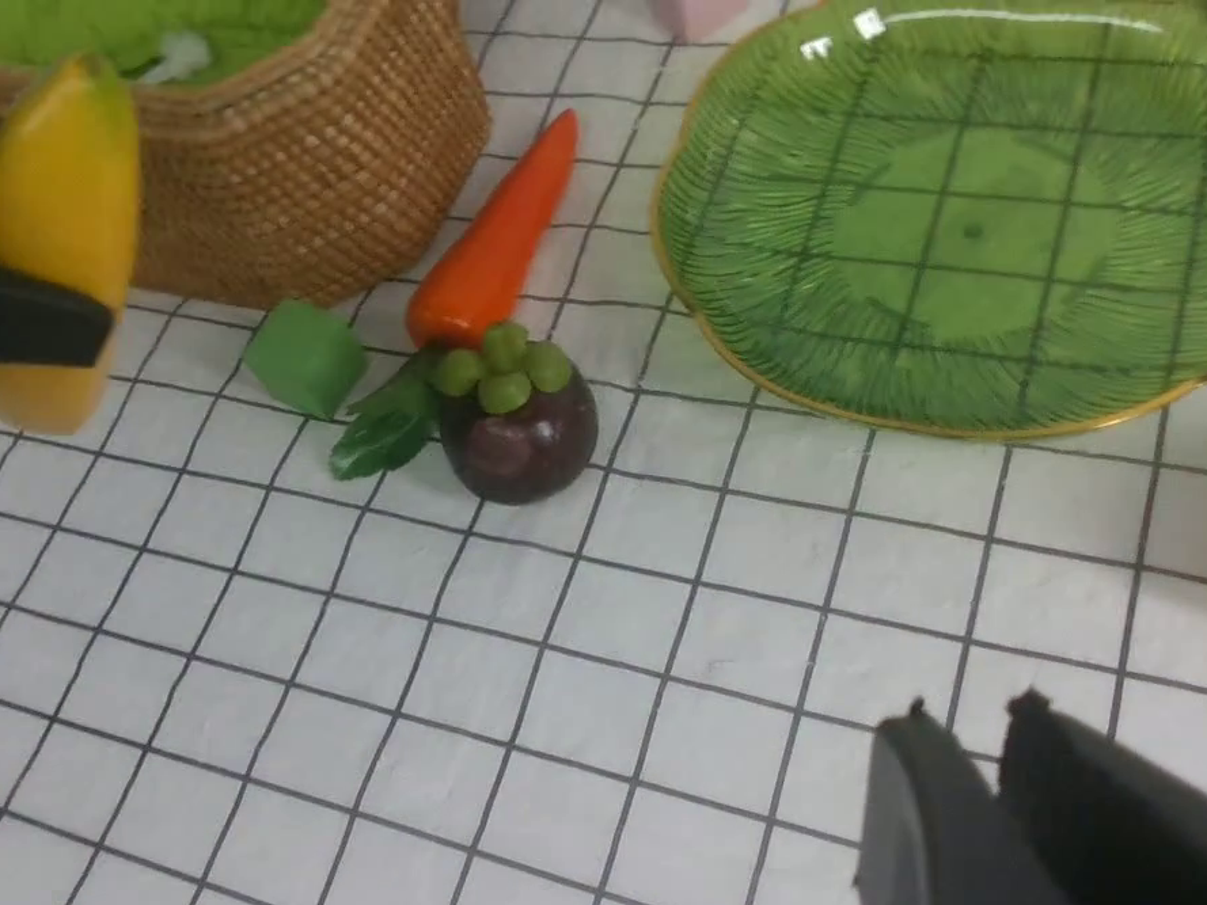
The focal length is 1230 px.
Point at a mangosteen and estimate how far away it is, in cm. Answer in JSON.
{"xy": [515, 391], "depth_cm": 45.6}
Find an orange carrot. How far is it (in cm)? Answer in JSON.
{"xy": [467, 293], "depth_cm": 52.1}
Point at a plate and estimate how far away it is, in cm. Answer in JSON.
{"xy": [991, 201], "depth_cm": 51.0}
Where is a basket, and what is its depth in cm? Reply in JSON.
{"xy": [310, 158], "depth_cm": 51.0}
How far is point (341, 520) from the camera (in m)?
0.522
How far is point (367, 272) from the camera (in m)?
0.574
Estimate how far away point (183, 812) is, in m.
0.476
